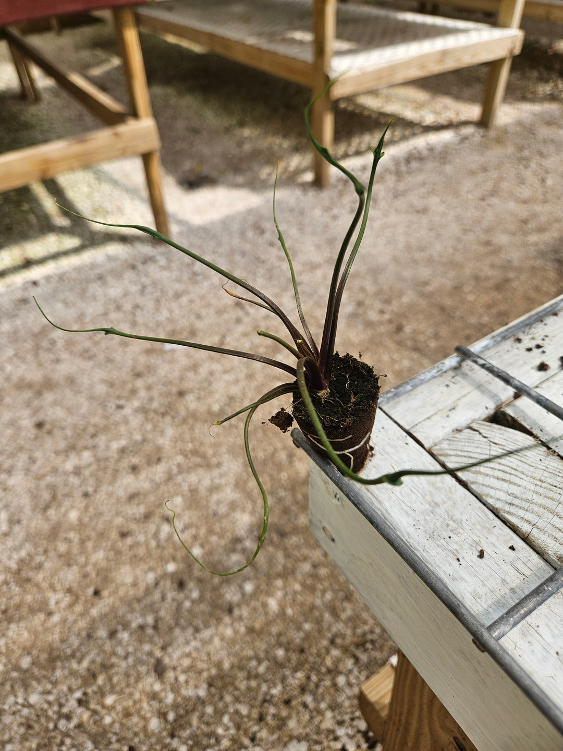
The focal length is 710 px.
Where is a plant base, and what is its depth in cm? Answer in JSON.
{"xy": [344, 411], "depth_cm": 34.3}
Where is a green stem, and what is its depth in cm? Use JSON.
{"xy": [179, 342], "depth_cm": 32.1}
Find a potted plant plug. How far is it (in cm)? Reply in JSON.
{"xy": [314, 360], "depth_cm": 34.6}
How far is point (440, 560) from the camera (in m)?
0.34
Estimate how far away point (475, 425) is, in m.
0.40
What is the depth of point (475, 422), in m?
0.41
